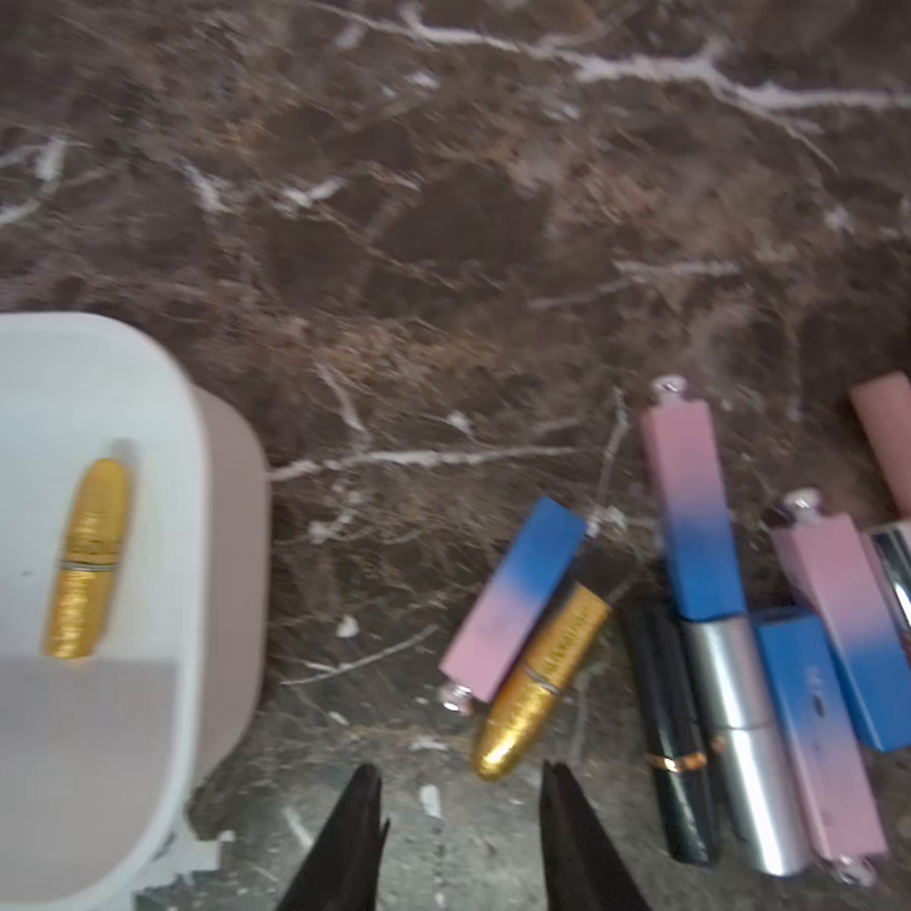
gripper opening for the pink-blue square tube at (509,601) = 2.2 centimetres
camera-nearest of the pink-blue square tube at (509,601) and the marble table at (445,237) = the pink-blue square tube
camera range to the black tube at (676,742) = 17.1 centimetres
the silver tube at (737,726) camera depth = 16.7 centimetres
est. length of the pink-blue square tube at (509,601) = 6.9 centimetres
